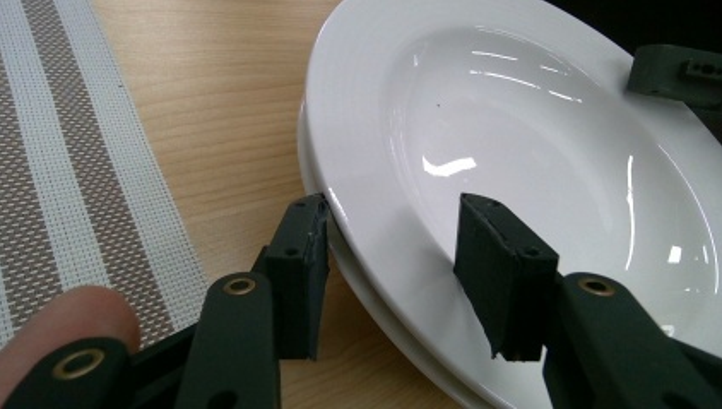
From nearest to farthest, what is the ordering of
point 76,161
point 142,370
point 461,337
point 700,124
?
point 142,370, point 461,337, point 76,161, point 700,124

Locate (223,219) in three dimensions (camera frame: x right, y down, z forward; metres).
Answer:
(-0.051, 0.006, 0.138)

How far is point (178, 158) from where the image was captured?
0.14 metres

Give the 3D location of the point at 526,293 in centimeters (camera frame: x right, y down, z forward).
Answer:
(3.1, 1.7, 7.0)

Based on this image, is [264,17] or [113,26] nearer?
[113,26]

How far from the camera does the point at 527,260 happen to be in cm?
6.8

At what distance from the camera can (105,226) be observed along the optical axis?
4.70 inches

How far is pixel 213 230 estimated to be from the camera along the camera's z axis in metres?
0.13

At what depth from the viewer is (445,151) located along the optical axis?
0.17m

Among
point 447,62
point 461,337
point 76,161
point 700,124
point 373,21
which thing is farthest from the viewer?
point 700,124

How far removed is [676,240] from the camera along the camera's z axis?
7.00 inches

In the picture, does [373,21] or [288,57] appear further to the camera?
[288,57]

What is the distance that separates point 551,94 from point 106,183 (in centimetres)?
21.5

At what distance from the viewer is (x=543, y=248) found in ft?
0.23

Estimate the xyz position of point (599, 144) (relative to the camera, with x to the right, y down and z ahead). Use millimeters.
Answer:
(131, -33, 202)

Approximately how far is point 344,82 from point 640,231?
0.548 ft

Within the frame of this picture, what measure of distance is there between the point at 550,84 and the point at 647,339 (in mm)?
182

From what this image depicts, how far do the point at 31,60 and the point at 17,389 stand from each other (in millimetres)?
151

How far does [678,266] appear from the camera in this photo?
0.17 metres

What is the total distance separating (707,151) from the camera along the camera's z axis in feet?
0.65

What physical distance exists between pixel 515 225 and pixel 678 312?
0.13 metres

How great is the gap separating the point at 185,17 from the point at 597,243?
24.1 centimetres
